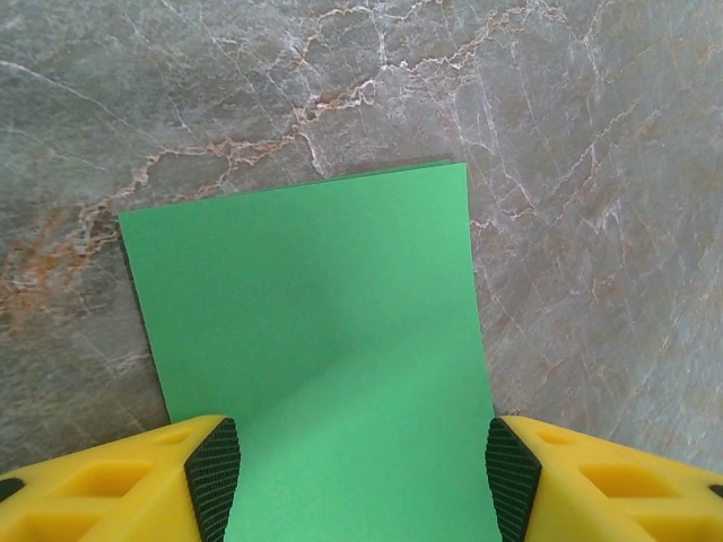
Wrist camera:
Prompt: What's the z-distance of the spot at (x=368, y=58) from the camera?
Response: Close to 11.7cm.

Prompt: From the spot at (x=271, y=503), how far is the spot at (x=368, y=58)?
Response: Estimated: 11.3cm.

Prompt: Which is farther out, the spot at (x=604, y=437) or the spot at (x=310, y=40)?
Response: The spot at (x=604, y=437) is more distant.

